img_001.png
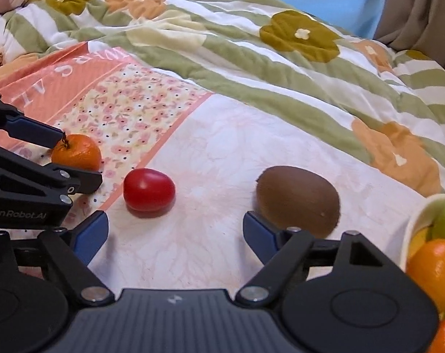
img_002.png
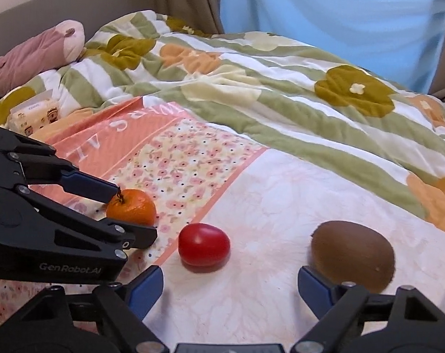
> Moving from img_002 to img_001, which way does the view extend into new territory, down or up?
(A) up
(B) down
(B) down
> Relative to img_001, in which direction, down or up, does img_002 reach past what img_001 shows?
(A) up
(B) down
(A) up
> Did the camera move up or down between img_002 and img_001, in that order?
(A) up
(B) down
(B) down
